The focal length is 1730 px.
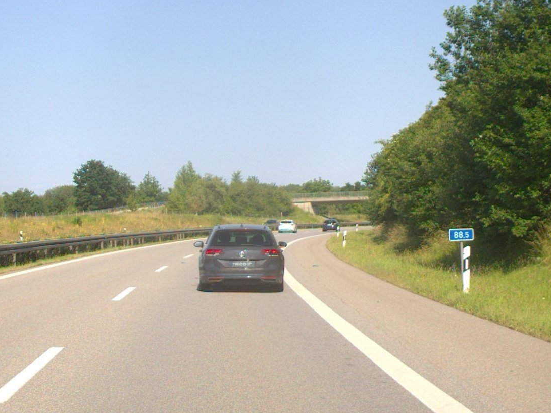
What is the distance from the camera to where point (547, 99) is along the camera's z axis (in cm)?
4698

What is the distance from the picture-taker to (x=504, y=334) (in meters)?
22.4

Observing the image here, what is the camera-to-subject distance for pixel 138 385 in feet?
50.2

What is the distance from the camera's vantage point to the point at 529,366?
17751mm

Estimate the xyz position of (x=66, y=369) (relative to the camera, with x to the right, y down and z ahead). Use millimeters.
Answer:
(-2047, 1588, 16921)

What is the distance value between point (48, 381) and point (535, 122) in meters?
32.6

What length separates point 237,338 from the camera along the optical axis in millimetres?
21431

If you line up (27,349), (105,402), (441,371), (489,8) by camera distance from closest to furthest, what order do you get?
(105,402)
(441,371)
(27,349)
(489,8)

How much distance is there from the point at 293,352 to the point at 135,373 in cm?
303

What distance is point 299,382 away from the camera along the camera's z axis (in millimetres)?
15759

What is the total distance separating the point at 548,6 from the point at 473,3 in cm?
299

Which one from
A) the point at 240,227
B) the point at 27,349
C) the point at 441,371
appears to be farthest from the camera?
the point at 240,227

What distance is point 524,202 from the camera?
48.4 meters

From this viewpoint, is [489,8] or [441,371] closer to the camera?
[441,371]

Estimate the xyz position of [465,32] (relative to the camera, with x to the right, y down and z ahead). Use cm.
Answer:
(532, -484, 4883)

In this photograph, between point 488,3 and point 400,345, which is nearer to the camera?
point 400,345

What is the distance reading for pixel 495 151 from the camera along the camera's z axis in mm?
48668

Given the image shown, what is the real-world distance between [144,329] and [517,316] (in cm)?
603

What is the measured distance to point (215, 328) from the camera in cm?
2304

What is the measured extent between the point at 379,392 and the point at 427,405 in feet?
3.63

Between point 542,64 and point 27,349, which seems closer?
point 27,349

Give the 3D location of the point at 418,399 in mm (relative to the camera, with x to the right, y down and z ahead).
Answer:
(1194, 1601, 14525)

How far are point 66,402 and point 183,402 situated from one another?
942 mm
